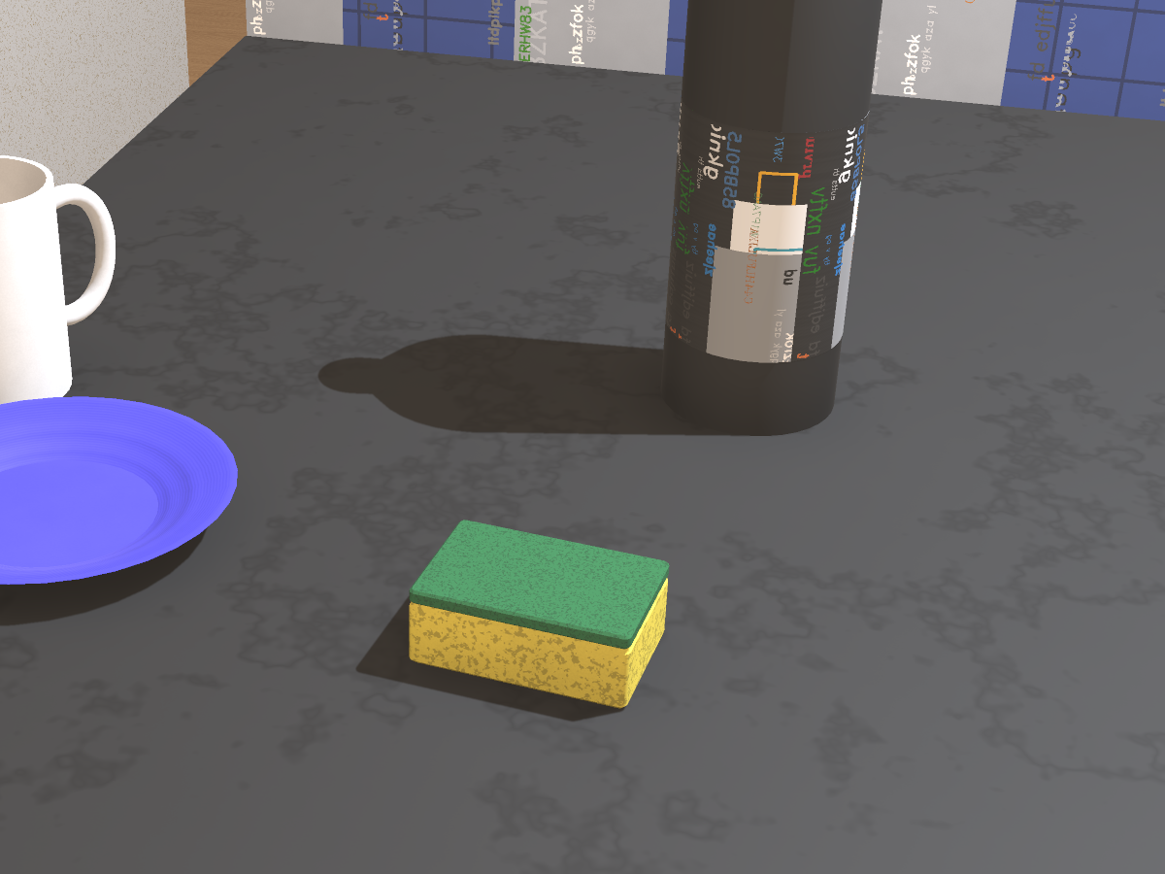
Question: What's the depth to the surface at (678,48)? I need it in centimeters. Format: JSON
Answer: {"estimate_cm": 145.2}

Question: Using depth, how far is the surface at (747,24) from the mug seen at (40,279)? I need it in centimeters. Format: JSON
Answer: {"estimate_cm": 34.9}

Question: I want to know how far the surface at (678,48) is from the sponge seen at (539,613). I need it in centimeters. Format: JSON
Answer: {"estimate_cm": 81.1}

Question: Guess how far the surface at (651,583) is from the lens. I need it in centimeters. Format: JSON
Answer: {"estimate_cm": 75.3}

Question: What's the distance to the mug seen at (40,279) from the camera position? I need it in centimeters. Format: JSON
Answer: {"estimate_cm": 90.2}

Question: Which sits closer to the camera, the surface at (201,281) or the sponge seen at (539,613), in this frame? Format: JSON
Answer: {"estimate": "sponge seen at (539,613)"}

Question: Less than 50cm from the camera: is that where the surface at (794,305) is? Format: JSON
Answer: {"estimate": false}

